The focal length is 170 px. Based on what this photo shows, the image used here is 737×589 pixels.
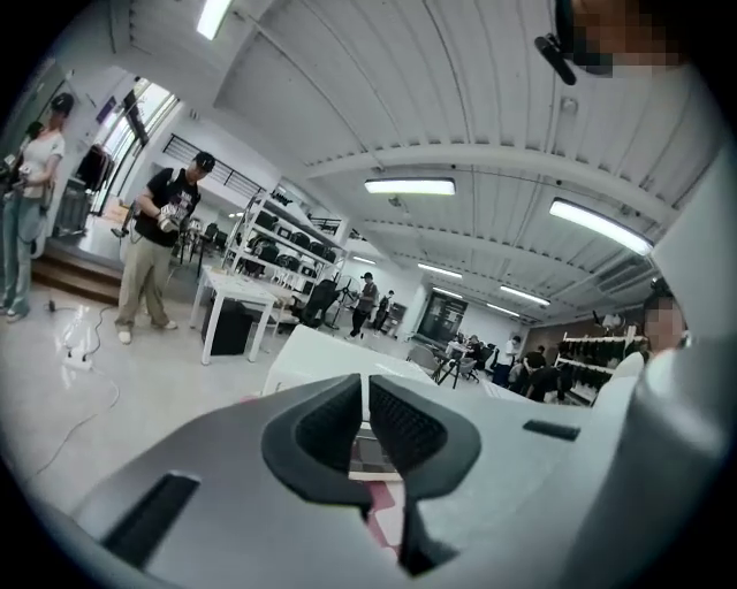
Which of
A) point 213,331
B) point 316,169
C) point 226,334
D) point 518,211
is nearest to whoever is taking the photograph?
point 213,331

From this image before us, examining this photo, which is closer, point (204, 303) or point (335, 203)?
point (204, 303)

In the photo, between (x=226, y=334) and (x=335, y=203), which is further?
(x=335, y=203)

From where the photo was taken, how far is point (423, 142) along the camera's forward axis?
1.49 meters

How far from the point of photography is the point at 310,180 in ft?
9.35

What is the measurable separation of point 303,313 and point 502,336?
16.909ft

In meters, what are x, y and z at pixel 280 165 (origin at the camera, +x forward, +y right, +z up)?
(2.368, -1.447, 2.144)

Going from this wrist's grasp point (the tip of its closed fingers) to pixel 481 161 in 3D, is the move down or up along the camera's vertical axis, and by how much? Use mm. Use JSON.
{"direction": "up", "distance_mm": 1297}

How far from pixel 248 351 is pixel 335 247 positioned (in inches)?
99.50

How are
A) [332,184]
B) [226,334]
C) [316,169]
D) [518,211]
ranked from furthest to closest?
[332,184]
[316,169]
[518,211]
[226,334]

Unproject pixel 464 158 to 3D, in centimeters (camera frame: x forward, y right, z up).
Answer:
(130.1, 95.4, 129.9)

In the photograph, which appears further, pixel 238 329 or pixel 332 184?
pixel 332 184

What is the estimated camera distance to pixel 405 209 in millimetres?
2645

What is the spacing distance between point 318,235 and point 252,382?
255.0 cm

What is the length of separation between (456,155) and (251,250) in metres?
2.83

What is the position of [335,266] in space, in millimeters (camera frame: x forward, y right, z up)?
(3494, -625, 521)

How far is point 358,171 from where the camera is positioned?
8.055 feet

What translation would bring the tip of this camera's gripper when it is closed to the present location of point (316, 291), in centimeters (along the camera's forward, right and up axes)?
(248.2, -77.4, 5.4)

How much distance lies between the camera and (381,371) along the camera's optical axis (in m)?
0.41

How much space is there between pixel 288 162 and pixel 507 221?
365.2cm

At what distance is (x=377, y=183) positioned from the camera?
204.5 cm

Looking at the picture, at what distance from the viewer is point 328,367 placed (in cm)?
31.5

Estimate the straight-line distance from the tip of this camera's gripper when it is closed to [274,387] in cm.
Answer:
21.9

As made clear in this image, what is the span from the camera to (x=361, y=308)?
3.71 meters

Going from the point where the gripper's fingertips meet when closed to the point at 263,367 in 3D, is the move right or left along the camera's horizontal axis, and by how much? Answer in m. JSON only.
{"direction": "left", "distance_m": 1.092}

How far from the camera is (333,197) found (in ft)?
11.07

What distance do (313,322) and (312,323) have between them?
0.084ft
